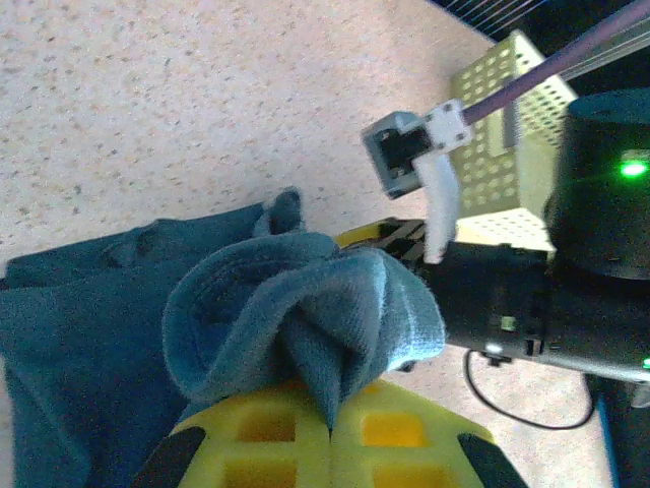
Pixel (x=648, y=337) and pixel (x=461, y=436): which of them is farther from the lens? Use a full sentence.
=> In this photo, of pixel (x=648, y=337) and pixel (x=461, y=436), the more distant one is pixel (x=648, y=337).
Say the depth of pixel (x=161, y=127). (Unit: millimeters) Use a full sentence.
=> Pixel (x=161, y=127) has a depth from the camera of 244 mm.
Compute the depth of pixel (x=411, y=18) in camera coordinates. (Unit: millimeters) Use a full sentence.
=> The distance between the camera and pixel (x=411, y=18) comes out to 446 mm.
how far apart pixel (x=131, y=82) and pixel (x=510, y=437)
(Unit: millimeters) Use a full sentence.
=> The actual distance between pixel (x=131, y=82) and pixel (x=510, y=437) is close to 488 mm.
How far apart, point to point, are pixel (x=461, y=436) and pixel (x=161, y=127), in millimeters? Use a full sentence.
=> The distance of pixel (x=461, y=436) from pixel (x=161, y=127) is about 242 mm.
